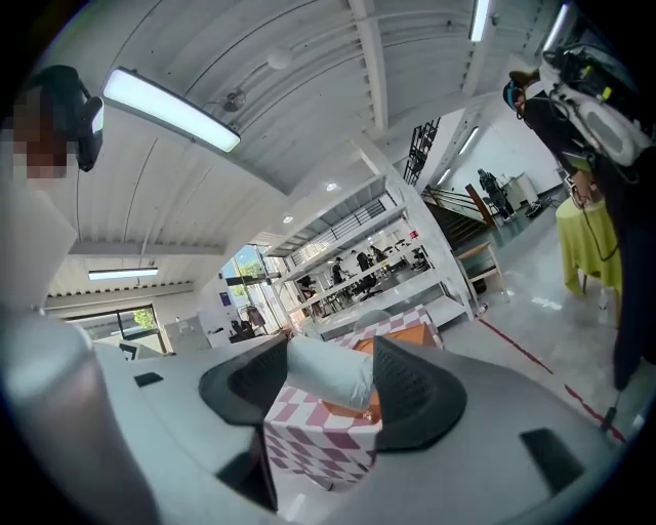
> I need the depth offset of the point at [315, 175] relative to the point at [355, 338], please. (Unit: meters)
1.63 m
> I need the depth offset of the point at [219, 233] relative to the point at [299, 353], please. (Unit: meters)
2.55 m
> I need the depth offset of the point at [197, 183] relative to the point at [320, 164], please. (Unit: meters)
-0.85 m
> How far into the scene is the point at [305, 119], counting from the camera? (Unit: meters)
1.51 m
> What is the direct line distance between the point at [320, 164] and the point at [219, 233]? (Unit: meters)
2.29 m
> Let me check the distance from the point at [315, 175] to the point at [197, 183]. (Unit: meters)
1.74 m
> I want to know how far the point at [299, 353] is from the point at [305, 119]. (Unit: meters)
2.33 m
